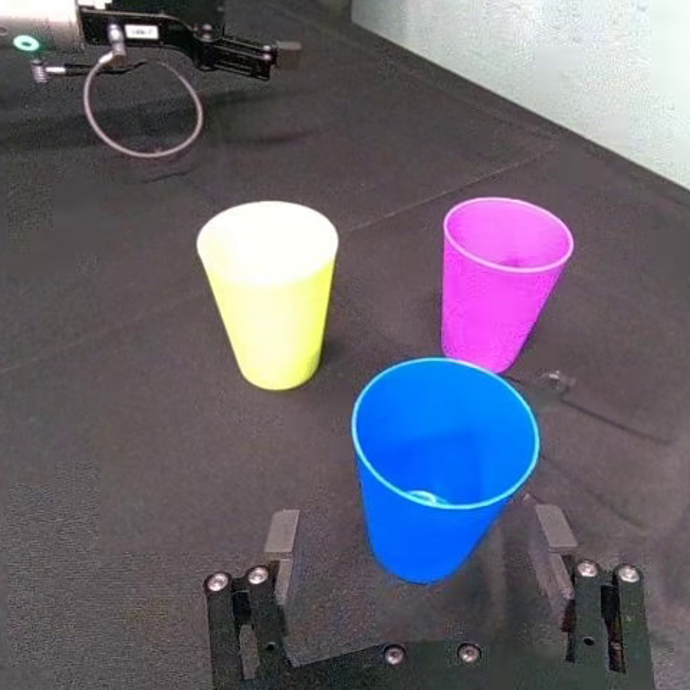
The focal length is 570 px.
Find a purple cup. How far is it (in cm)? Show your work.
Position in the image: (503, 281)
Edge pixels: (442, 264), (547, 299)
Apparent size = √((547 - 442)² + (299 - 264)²) = 111 px
True size ≈ 5.5 cm
Depth = focal length × true size / apparent size = 570 × 5.5 / 111 = 28.2 cm
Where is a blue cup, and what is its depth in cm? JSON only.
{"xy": [440, 466], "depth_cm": 25.4}
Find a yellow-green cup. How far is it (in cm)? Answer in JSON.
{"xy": [270, 295], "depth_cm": 24.3}
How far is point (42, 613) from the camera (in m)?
0.218
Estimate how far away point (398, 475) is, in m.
0.257
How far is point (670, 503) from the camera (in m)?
0.272
